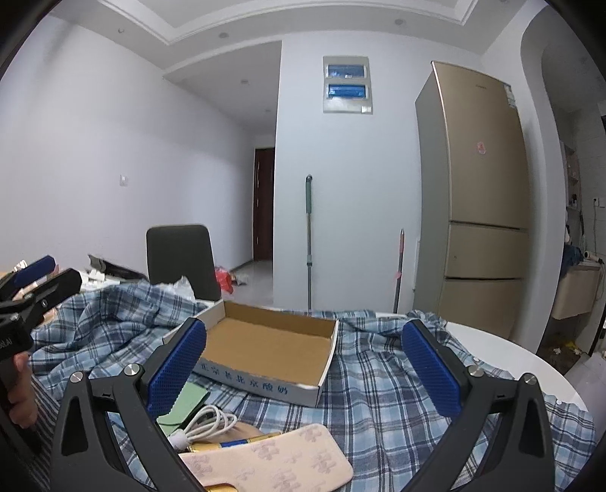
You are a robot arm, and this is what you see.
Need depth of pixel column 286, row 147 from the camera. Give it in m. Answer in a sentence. I'd say 1.42 m.
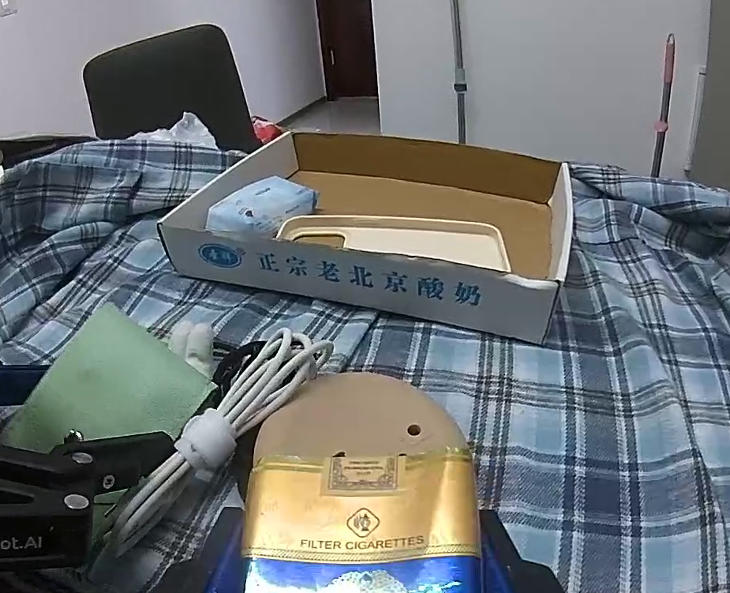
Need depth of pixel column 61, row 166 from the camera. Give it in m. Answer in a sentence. I'd say 0.35 m.
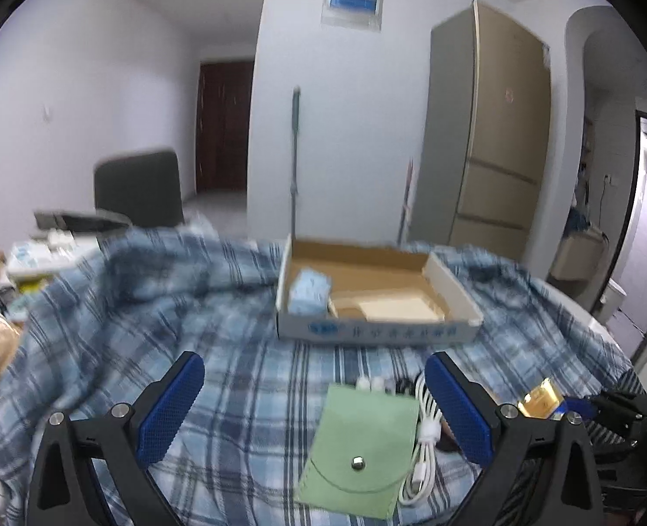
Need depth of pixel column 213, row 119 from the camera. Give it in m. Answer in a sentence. I'd say 3.31 m.
